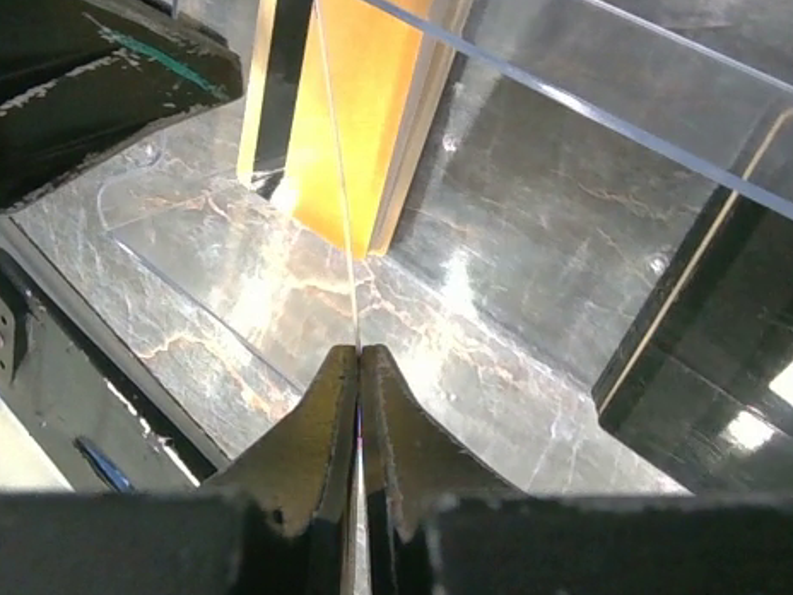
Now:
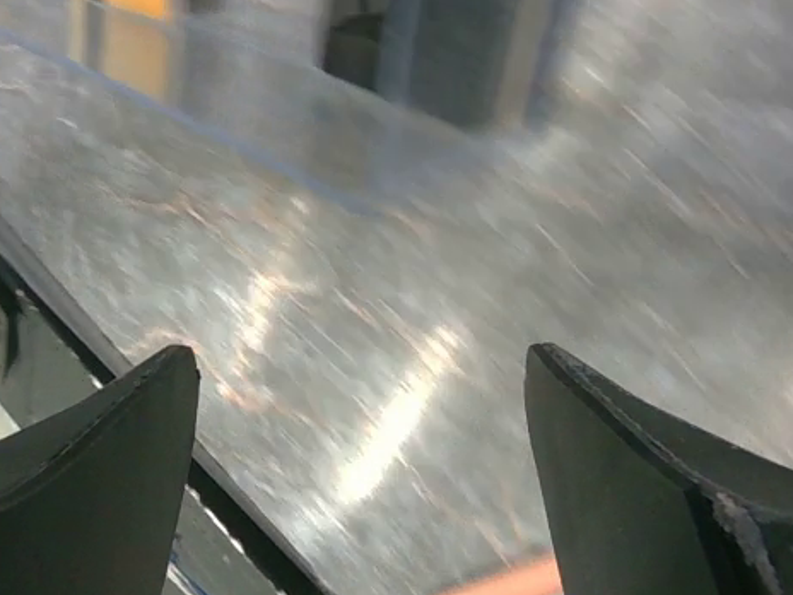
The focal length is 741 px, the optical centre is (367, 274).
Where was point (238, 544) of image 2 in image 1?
hidden
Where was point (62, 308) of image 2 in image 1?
[73, 309]
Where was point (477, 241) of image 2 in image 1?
[532, 247]
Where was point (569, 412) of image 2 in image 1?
on the gripper
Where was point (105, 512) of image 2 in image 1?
on the gripper
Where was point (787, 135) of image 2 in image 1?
out of view
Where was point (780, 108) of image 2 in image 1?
out of view
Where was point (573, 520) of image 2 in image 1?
on the gripper
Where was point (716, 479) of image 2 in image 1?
on the gripper
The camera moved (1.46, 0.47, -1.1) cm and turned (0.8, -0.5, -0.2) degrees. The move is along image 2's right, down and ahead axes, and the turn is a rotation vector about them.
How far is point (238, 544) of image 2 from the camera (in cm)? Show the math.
Match in image 1: hidden, so can't triangulate
Depth ~ 35.0 cm
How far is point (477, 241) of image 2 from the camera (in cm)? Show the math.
Match in image 1: (532, 247)
Lens distortion: small
With the camera's turn undone = (532, 247) rotated by (-0.8, 0.5, 0.2) degrees = (539, 258)
Shift in x = 539 - 477 = 62 px
Pixels from centre = 539 - 367 = 172 px
Depth = (focal length * move right - pixels from centre * move ahead) / shift = (741 * 1.46 - 172 * (-1.1)) / 62 = (1081.86 - (-189.2)) / 62 = 1271.06 / 62 = 20.5 cm
